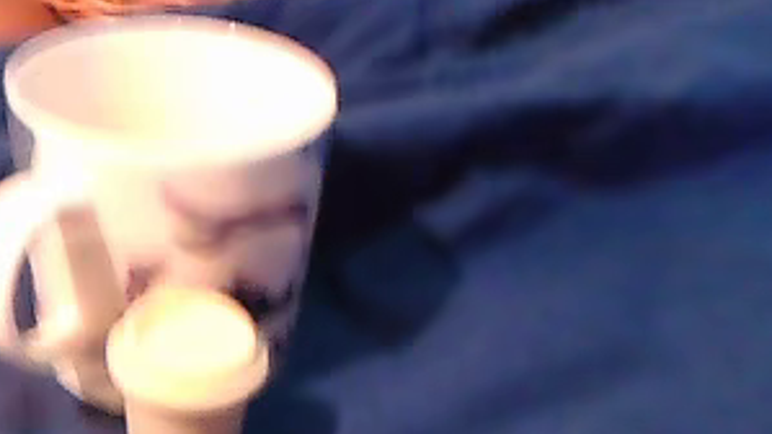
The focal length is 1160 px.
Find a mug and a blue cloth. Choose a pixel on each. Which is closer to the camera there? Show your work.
Mug: pixel (200, 99), depth ≈ 32.7 cm
Blue cloth: pixel (693, 267), depth ≈ 38.1 cm
Depths: 32.7 < 38.1
Closer: mug
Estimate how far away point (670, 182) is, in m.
0.418
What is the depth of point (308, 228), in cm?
29.7
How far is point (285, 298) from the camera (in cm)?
30.2
